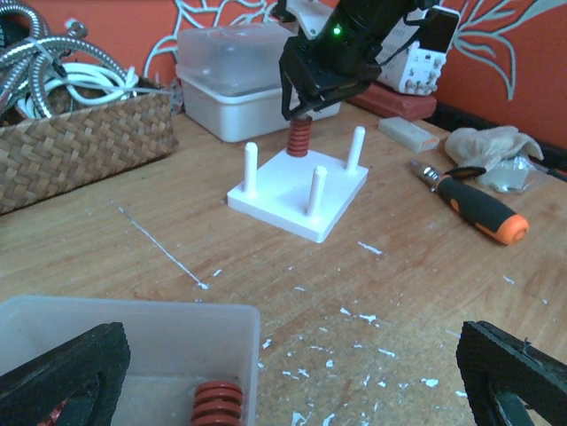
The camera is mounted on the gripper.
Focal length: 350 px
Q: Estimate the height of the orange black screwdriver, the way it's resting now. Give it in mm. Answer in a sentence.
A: It's 36 millimeters tall.
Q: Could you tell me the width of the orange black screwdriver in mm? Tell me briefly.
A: About 35 millimeters, judging by the image.
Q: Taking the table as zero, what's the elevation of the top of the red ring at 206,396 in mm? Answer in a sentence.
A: Its top is 32 millimeters up.
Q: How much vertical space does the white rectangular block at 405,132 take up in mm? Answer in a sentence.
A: It stands 18 millimeters high.
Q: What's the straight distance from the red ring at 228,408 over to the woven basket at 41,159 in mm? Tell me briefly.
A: 310 millimeters or so.
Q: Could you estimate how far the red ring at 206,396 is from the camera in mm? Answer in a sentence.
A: Its depth is about 201 millimeters.
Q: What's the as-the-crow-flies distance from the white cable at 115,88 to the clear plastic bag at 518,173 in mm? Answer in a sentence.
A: It comes to 530 millimeters.
